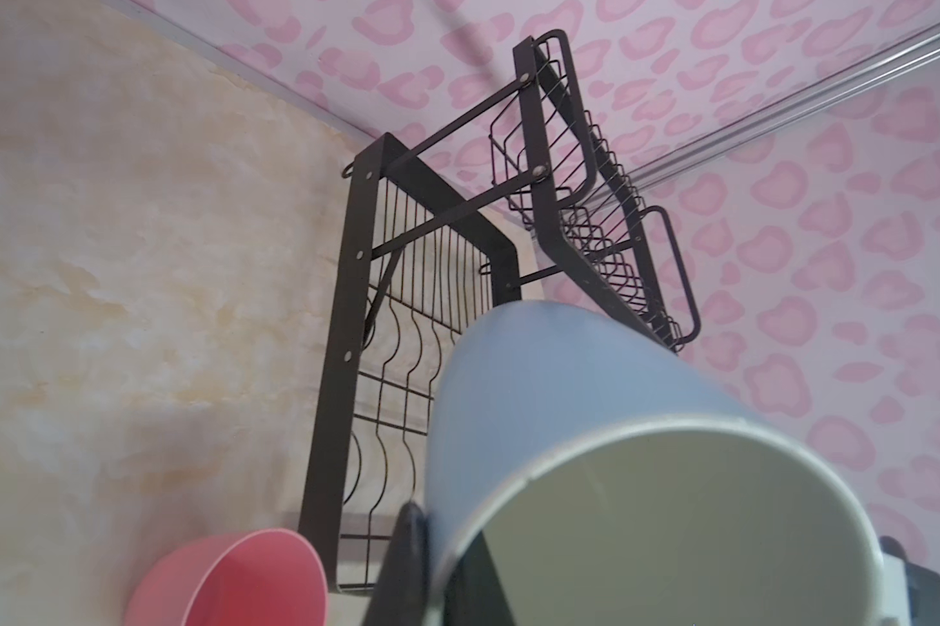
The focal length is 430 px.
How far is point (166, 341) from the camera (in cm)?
31.3
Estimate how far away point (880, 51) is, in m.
0.615
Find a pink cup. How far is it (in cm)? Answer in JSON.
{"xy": [229, 602], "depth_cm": 27.7}
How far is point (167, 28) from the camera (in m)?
0.401
